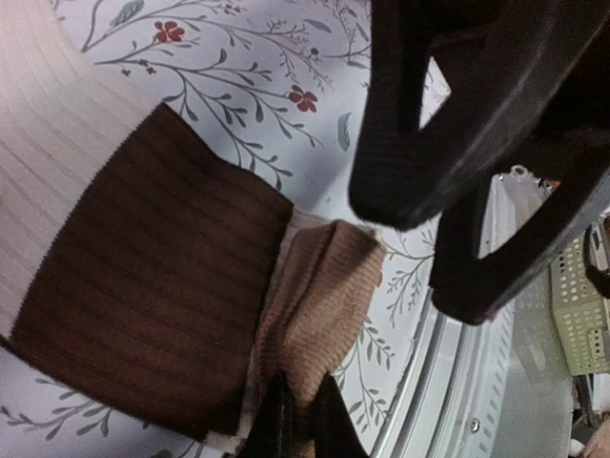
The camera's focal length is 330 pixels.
<question>Tell me the distance from the camera to the point at (142, 154).</question>
<answer>3.5 in</answer>
<question>Which is closer to the camera if you compare the point at (459, 315) and the point at (559, 364)?</question>
<answer>The point at (459, 315)</answer>
<question>What distance is the point at (309, 206) from the camera at?</question>
<answer>5.3 in</answer>
<question>What's the camera depth reading for the point at (201, 400)?</question>
<answer>3.1 in</answer>
<question>What distance is the point at (289, 204) from the camera at?</question>
<answer>4.8 in</answer>
<question>I want to know how far the point at (272, 191) is from the camera.</question>
<answer>4.6 in</answer>
